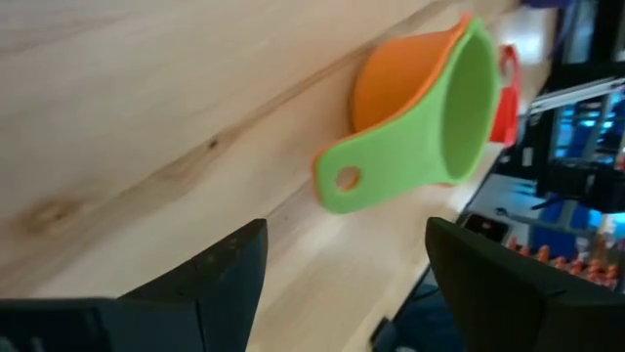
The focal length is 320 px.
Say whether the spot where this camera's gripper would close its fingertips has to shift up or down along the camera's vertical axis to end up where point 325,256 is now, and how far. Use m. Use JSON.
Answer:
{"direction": "down", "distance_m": 0.028}

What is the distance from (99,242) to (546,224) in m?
3.809

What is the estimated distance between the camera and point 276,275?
0.164 metres

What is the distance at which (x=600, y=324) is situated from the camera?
0.151ft

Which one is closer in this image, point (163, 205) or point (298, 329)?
point (163, 205)

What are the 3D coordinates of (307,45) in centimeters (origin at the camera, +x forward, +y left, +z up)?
(14.6, 0.4, 6.2)

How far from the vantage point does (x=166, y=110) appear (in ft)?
0.352

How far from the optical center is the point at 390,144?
125mm

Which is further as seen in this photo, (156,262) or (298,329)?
(298,329)

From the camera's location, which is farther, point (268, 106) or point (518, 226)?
point (518, 226)

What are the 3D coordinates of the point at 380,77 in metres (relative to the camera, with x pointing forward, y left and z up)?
(0.162, -0.034, 0.052)

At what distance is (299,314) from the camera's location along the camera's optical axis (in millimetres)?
185

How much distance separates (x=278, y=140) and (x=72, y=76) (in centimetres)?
7.8

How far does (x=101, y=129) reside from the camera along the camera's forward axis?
0.310 feet

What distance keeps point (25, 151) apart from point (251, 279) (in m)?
0.069

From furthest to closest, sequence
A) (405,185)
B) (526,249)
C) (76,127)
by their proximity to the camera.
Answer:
(526,249) → (405,185) → (76,127)

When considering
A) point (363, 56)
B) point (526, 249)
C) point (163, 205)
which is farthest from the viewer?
point (526, 249)

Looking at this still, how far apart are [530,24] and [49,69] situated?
0.517 metres

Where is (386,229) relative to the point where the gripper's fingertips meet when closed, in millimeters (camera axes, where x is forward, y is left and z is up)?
(132, -44, -19)

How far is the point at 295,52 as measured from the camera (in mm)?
142

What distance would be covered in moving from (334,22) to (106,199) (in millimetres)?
126

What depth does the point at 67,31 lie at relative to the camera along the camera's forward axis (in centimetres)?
8.4

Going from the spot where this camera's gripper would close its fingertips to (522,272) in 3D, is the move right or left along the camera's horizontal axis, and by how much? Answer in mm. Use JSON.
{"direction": "right", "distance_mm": 33}

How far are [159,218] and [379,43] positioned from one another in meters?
0.151

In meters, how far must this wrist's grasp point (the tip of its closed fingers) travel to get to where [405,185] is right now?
0.041

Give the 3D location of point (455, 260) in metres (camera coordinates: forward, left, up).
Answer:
(0.084, -0.037, -0.022)

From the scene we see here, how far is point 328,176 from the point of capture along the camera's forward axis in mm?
116
